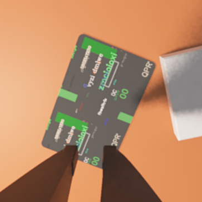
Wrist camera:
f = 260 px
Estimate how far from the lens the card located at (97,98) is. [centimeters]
Approximately 17.6 centimeters
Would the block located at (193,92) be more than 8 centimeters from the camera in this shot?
Yes
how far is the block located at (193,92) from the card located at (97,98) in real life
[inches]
Approximately 2.5 inches
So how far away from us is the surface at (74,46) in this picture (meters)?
Approximately 0.169 meters
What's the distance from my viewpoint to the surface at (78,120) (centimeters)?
Approximately 18.2 centimeters
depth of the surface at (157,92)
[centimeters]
Approximately 17.3 centimeters
